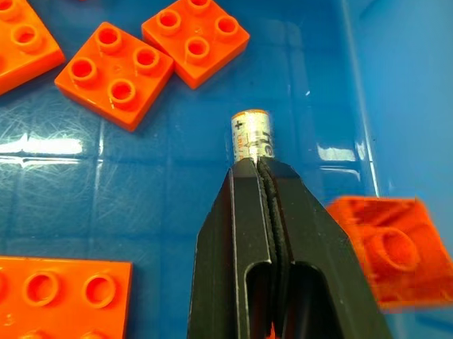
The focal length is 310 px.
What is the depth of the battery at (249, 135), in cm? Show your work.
Actual size ≈ 1.4 cm
Edge pixels: (232, 137), (271, 134)
Size in the image = √((271 − 232)² + (137 − 134)²) = 39 px
Distance from the camera = focal length × actual size / size in the image = 310 × 1.4 / 39 = 11.1 cm
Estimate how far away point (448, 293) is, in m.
0.080
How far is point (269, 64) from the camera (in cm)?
14.0
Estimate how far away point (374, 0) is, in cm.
12.9
